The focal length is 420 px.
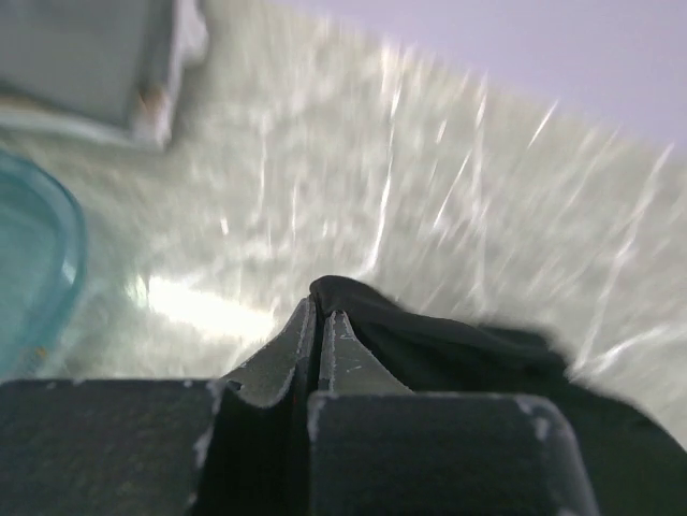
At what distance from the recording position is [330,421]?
33 millimetres

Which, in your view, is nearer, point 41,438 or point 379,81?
point 41,438

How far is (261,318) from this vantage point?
385mm

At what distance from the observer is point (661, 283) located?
0.459 meters

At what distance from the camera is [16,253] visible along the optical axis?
1.205ft

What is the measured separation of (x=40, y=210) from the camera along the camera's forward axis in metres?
0.379

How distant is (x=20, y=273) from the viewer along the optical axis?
1.193 ft

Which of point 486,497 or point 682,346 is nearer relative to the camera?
point 486,497

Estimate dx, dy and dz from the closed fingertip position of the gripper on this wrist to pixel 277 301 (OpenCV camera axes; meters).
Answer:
(-0.054, 0.020, 0.242)

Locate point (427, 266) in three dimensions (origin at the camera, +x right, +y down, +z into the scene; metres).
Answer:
(0.086, 0.005, 0.422)

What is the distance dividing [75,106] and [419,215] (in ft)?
1.038

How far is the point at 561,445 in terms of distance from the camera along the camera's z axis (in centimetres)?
3.1

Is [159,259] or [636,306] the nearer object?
[159,259]

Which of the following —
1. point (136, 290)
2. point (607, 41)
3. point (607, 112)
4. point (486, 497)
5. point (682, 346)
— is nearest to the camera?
point (486, 497)

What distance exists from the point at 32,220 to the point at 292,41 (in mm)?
320

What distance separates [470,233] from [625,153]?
236mm

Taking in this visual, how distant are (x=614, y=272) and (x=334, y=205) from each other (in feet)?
1.028

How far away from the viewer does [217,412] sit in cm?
3.8

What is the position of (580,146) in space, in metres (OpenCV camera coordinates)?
(0.280, -0.134, 0.490)

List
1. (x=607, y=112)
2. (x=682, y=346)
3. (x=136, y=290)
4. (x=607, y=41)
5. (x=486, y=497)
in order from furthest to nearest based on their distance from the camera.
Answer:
(x=607, y=112), (x=682, y=346), (x=607, y=41), (x=136, y=290), (x=486, y=497)

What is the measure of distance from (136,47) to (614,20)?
42.5 centimetres

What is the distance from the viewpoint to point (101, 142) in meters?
0.404

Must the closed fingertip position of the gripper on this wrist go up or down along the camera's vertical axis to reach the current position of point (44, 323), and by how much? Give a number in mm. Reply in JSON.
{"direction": "down", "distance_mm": 24}

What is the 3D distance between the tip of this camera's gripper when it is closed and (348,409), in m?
0.117

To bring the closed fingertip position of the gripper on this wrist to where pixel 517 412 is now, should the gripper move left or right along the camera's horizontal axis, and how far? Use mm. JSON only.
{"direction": "right", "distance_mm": 20}

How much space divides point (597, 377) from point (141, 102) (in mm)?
496

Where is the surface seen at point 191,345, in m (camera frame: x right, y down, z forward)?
(-0.133, 0.075, 0.370)
